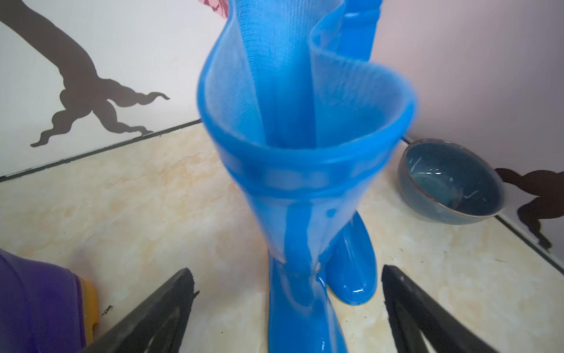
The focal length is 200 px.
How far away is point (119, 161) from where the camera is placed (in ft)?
1.290

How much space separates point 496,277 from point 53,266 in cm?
56.4

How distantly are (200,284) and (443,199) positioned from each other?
1.354ft

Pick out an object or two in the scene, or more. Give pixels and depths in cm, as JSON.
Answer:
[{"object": "grey-blue bowl", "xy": [452, 180], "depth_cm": 35.5}]

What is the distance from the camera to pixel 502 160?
0.367 m

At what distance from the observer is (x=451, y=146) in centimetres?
34.1

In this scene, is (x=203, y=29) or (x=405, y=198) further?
(x=203, y=29)

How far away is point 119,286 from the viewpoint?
26.3 cm

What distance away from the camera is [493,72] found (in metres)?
0.340

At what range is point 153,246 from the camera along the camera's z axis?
0.295m

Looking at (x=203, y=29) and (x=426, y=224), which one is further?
(x=203, y=29)

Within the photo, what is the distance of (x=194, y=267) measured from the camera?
0.279 metres

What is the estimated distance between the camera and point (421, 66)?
0.441m

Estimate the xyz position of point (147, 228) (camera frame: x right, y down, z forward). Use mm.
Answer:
(-216, 85, 312)

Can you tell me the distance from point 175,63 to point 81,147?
0.865 ft

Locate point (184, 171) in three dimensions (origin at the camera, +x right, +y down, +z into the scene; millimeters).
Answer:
(-192, 1, 381)

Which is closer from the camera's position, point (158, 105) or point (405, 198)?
point (405, 198)

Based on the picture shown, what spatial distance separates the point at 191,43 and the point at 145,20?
0.264 ft
